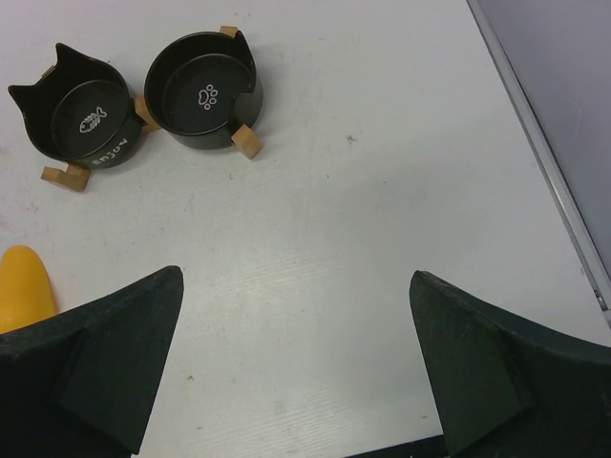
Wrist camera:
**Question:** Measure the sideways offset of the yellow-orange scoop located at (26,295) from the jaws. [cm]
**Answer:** left 29.9 centimetres

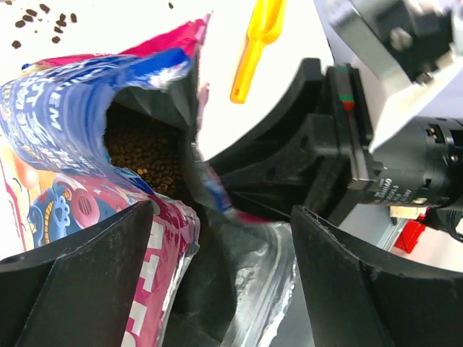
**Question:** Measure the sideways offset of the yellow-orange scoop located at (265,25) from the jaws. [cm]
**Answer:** right 6.0 centimetres

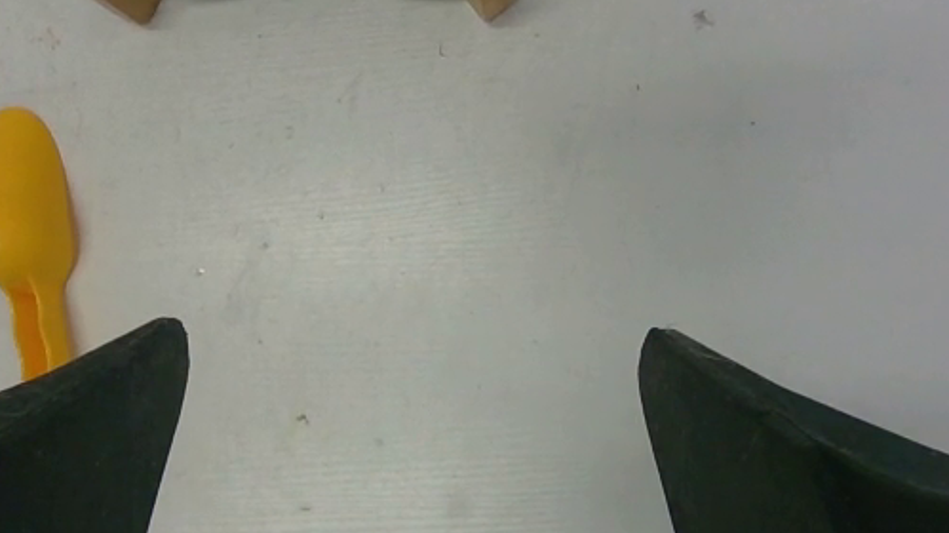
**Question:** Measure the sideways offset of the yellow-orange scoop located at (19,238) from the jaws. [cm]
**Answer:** left 23.1 centimetres

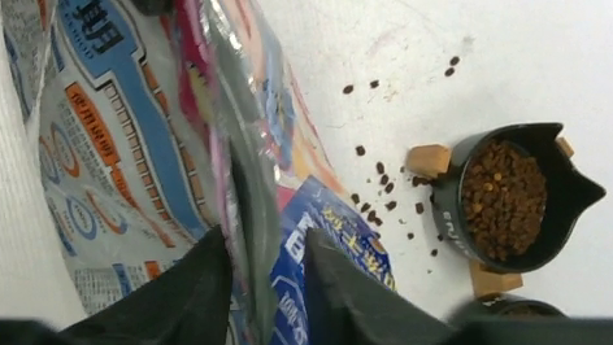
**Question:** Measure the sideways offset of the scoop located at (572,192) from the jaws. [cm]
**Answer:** right 26.1 centimetres

